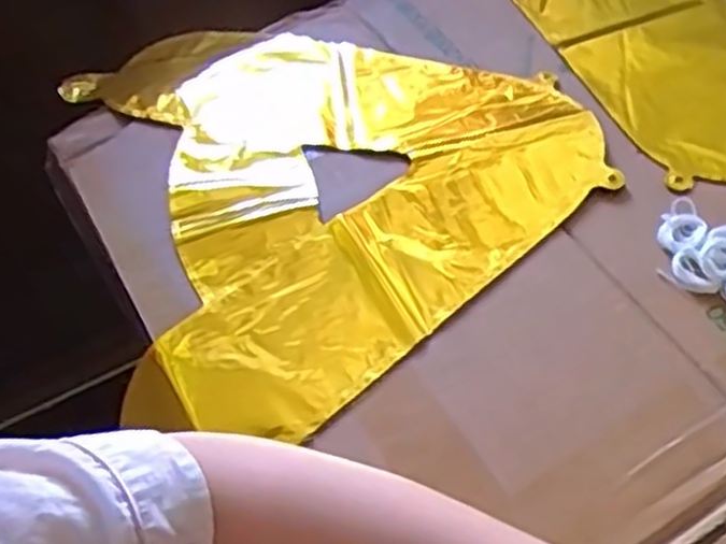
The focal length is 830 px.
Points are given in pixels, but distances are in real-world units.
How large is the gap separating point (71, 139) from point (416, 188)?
0.903 feet

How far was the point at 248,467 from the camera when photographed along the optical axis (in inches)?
14.09

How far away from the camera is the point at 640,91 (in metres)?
0.583

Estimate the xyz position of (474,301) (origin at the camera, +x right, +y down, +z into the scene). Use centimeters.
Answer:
(6.6, 1.8, 49.0)

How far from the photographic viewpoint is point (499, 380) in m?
0.459

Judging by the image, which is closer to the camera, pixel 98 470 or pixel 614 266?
pixel 98 470

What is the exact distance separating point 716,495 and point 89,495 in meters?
0.296

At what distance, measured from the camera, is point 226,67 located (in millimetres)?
644

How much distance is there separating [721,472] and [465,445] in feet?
0.427

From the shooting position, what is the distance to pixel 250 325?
0.501 metres

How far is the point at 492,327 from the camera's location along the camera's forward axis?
47.9cm

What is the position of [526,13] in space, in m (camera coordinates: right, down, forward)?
(0.126, -0.199, 0.633)

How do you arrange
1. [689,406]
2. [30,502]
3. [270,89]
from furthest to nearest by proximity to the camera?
1. [270,89]
2. [689,406]
3. [30,502]

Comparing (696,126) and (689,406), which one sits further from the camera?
(696,126)

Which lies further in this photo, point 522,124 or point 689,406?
point 522,124

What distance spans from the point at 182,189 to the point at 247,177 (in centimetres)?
4.5

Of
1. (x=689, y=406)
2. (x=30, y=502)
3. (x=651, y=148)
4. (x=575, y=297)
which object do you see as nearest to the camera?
(x=30, y=502)

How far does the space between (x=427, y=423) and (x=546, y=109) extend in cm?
24.8

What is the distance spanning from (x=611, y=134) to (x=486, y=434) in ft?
0.766

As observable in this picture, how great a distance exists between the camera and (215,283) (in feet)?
1.707

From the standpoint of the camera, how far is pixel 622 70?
598mm

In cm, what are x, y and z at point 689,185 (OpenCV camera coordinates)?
(20.9, -5.5, 52.3)

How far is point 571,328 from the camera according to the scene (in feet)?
1.552
